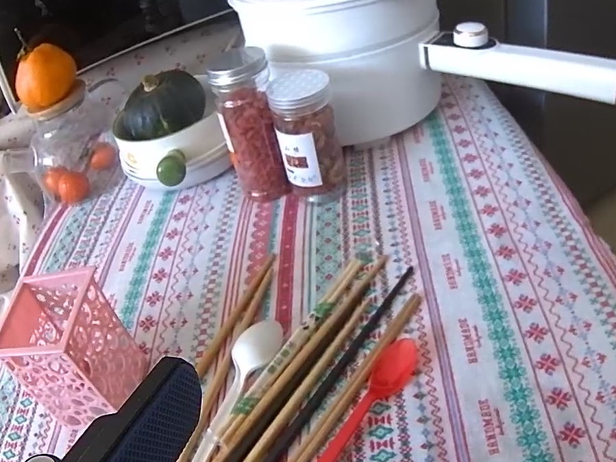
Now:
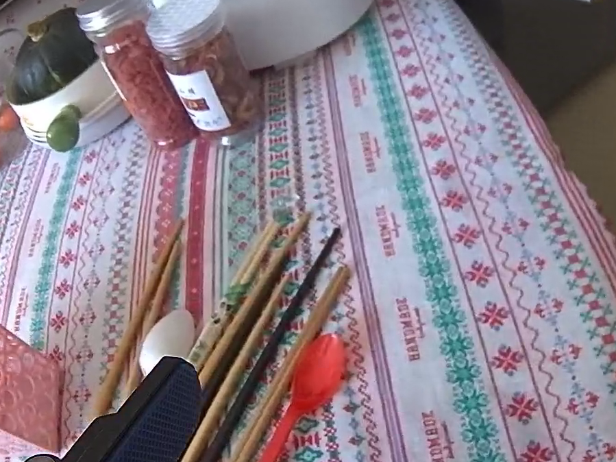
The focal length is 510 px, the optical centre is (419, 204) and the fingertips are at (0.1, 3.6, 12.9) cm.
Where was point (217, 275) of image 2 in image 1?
[305, 297]
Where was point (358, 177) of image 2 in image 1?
[427, 232]
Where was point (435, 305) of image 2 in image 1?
[490, 324]
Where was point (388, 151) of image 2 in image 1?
[452, 215]
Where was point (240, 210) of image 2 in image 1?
[327, 250]
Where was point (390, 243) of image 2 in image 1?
[453, 280]
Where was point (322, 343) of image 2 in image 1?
[397, 348]
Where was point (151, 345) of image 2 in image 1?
[242, 345]
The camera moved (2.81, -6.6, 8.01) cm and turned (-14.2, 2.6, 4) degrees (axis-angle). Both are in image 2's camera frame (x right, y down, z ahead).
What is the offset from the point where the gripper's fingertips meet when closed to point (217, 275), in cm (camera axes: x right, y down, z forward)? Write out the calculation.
Same point in image 1: (305, 297)
Lens distortion: large, but it mostly cancels out here
Corrected for the turn = (305, 297) rotated by (14.2, -2.6, -4) degrees = (285, 178)
Disparity in y = 178 - 275 = -97 px
Pixels from centre = 178 - 204 = -26 px
Depth = (focal length * move down - pixels from centre * move ahead) / disparity = (510 * (-6.6) - (-26) * 8.01) / (-97) = (-3366 - (-208.26)) / (-97) = -3157.74 / (-97) = 32.6 cm
Right of the camera ~ -13.8 cm
Down from the camera ~ 4.8 cm
Offset = (right, down, depth) - fingertips = (-13.8, 4.8, 32.6) - (0.1, 3.6, 12.9) = (-13.9, 1.2, 19.7) cm
Would closing now pinch that exact spot? no
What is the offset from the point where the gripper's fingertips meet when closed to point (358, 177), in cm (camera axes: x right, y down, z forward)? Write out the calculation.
Same point in image 1: (427, 232)
Lens distortion: small
Corrected for the turn = (427, 232) rotated by (14.2, -2.6, -4) degrees = (401, 105)
Disparity in y = 105 - 177 = -72 px
Pixels from centre = 105 - 204 = -99 px
Depth = (focal length * move down - pixels from centre * move ahead) / disparity = (510 * (-6.6) - (-99) * 8.01) / (-72) = (-3366 - (-792.99)) / (-72) = -2573.01 / (-72) = 35.7 cm
Right of the camera = (x - centre x) * depth / focal length = (358 - 419) * 35.7 / 510 = -4.3 cm
Down from the camera = (y - centre y) * depth / focal length = (177 - 204) * 35.7 / 510 = -1.9 cm
Offset = (right, down, depth) - fingertips = (-4.3, -1.9, 35.7) - (0.1, 3.6, 12.9) = (-4.4, -5.5, 22.8) cm
Would closing now pinch that exact spot? no
